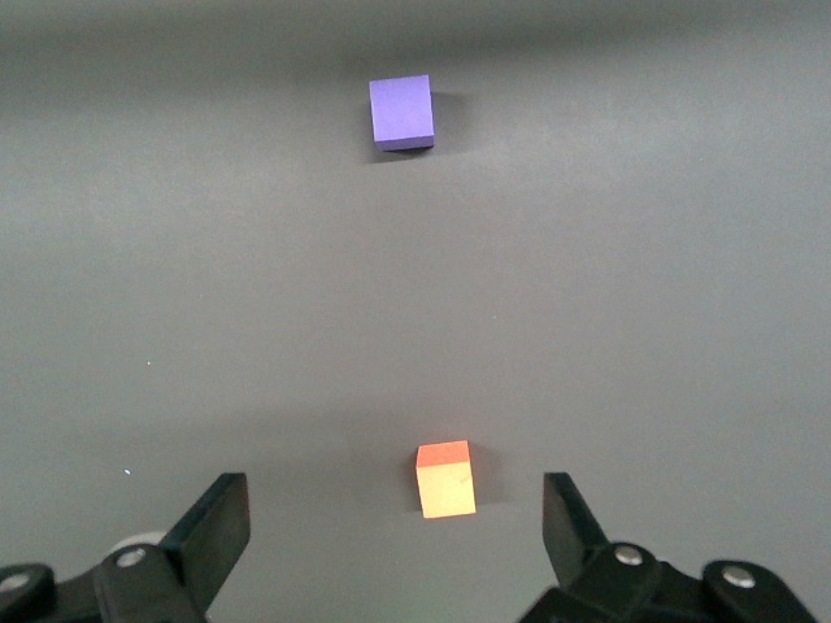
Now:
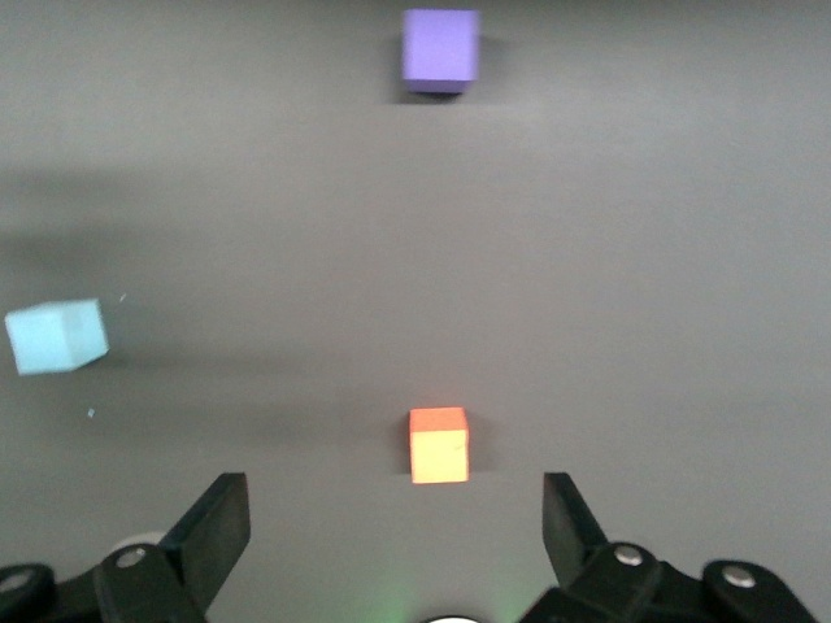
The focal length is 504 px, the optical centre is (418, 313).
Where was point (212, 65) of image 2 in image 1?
[208, 150]
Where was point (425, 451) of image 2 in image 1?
[432, 485]
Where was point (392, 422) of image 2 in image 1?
[401, 461]
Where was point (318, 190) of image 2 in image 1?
[310, 248]
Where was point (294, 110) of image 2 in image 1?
[282, 180]
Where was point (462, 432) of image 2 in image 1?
[467, 464]
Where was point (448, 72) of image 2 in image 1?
[410, 129]
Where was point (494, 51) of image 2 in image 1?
[456, 105]
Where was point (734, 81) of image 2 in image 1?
[691, 101]
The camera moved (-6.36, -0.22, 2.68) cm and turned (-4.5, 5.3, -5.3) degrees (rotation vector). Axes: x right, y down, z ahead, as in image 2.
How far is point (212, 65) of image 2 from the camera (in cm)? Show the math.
Same point in image 1: (208, 150)
Lens distortion: small
With the camera's turn undone = (208, 150) rotated by (4.5, -5.3, 5.3) degrees = (163, 74)
Parallax in x = 163 − 212 = -49 px
Pixels from centre = 163 − 418 = -255 px
Depth = (focal length × move right − pixels from centre × move ahead) / parallax = (504 × (-6.36) − (-255) × 2.68) / (-49) = (-3205.44 − (-683.4)) / (-49) = -2522.04 / (-49) = 51.5 cm
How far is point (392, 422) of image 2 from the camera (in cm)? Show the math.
Same point in image 1: (401, 461)
Lens distortion: small
With the camera's turn undone = (401, 461) rotated by (4.5, -5.3, 5.3) degrees = (343, 416)
Parallax in x = 343 − 392 = -49 px
Pixels from centre = 343 − 418 = -75 px
Depth = (focal length × move right − pixels from centre × move ahead) / parallax = (504 × (-6.36) − (-75) × 2.68) / (-49) = (-3205.44 − (-201)) / (-49) = -3004.44 / (-49) = 61.3 cm
